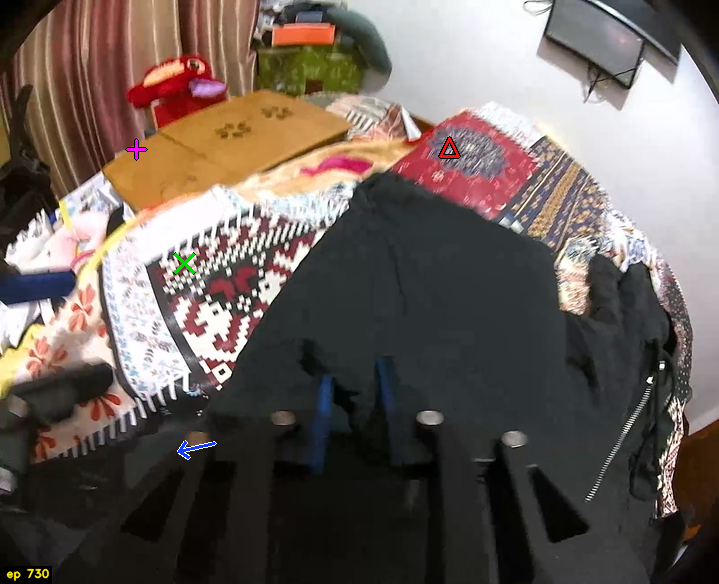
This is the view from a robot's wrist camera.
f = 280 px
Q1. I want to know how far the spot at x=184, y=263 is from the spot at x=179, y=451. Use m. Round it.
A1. 0.14

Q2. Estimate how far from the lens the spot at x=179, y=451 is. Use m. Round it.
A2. 0.05

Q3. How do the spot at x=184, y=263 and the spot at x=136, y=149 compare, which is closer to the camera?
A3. spot at x=184, y=263

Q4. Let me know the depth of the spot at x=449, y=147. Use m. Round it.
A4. 0.35

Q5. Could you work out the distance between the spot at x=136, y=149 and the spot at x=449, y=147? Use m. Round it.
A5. 0.62

